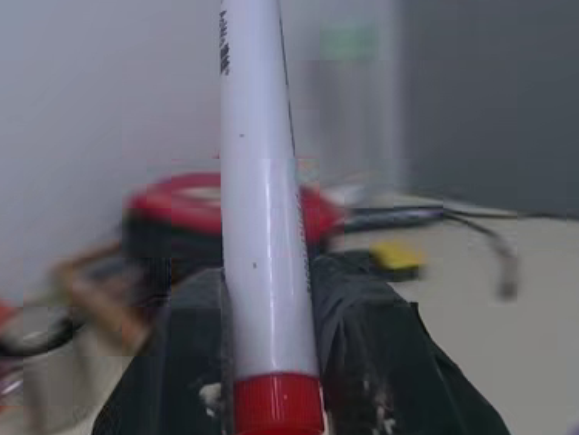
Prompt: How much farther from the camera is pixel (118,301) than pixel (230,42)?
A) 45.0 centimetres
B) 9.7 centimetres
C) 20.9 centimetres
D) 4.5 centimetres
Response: A

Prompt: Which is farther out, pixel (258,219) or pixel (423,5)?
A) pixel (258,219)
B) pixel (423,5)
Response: B

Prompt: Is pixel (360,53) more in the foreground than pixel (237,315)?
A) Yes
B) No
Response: B

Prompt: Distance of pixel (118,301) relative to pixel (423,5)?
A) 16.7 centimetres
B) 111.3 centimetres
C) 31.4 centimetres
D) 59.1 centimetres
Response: D

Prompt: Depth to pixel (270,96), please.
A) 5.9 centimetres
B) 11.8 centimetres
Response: B

